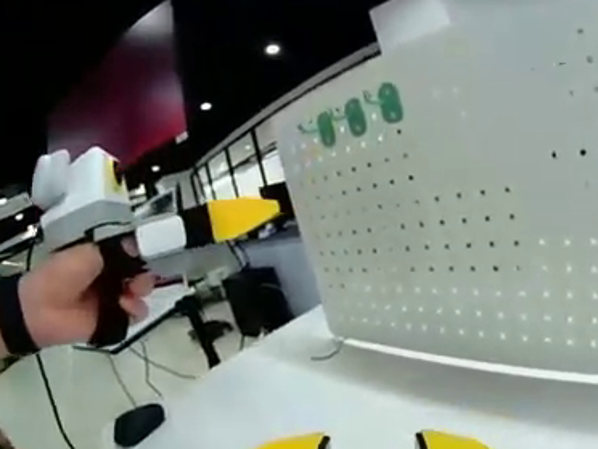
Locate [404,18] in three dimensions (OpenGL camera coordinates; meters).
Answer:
(0.769, 1.789, -2.417)

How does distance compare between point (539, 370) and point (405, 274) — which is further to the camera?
point (405, 274)

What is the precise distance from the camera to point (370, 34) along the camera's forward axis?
3.455 meters

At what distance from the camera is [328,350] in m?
0.511

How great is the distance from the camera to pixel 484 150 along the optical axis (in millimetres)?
272

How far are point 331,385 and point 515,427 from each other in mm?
244

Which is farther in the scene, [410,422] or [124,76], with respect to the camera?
[124,76]

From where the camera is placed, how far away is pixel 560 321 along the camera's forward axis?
0.242 metres

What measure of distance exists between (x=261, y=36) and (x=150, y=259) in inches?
151.61

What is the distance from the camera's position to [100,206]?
215 millimetres

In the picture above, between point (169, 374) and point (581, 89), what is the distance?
301.3 cm

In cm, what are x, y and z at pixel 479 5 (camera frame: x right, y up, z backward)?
(133.8, 191.6, -212.0)

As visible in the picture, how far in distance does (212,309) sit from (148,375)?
1607 mm

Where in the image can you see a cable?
[55, 409]

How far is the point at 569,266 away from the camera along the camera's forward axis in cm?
22.8

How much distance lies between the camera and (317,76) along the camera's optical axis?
165.53 inches

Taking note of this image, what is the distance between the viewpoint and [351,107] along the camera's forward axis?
382 millimetres

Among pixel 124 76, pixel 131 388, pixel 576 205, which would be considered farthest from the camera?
pixel 131 388
